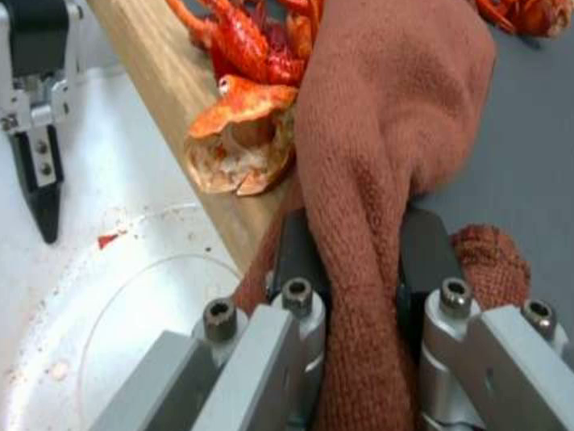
Please tell me the depth of the red-orange shrimp @ 255,44 as seen from the camera. In centimetres, please. 16.5
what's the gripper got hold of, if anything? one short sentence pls The gripper is holding a reddish-brown cloth between its fingers.
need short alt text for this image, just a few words Robot gripper, cloth and shellfish pieces
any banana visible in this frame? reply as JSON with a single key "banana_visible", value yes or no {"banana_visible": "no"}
Using depth, how far is the red-orange shrimp @ 255,44 from the rust-red towel @ 393,85? In centimetres, please. 6.6
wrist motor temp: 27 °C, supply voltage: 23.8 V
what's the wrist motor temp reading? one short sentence The wrist motor temperature reads 27 °C.
